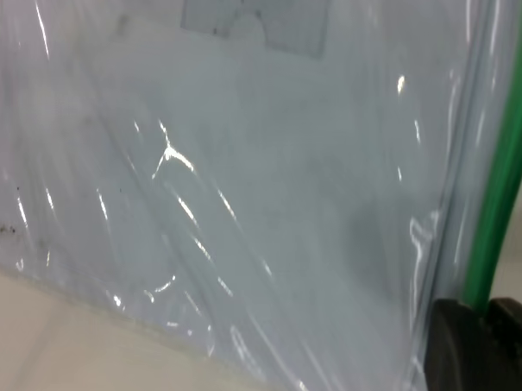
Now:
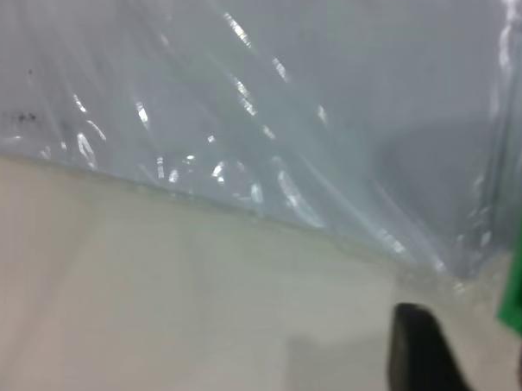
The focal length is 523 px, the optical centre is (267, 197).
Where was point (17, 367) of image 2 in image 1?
out of view
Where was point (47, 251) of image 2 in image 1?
[50, 351]
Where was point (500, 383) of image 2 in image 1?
out of view
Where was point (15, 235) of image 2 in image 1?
[18, 333]
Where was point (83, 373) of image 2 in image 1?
out of view
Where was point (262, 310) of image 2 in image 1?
out of view
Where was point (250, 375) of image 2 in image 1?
out of view
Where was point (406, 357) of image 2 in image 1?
on the gripper
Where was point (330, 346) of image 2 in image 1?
out of view
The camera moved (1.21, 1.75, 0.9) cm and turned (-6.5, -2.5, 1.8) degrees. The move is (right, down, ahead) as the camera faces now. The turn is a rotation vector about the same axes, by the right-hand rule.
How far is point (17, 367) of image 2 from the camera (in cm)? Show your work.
Match in image 1: out of view, so can't triangulate
Depth by eye ~ 21.0 cm
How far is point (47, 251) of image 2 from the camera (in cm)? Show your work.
Match in image 1: (50, 351)
Lens distortion: small
Corrected for the turn = (50, 351) rotated by (6.5, 2.5, -1.8) degrees = (85, 292)
Disparity in y = 292 - 251 = 41 px
Pixels from centre = 292 - 197 = 95 px
Depth = (focal length * move down - pixels from centre * move ahead) / disparity = (523 * 1.75 - 95 * 0.9) / 41 = (915.25 - 85.5) / 41 = 829.75 / 41 = 20.2 cm
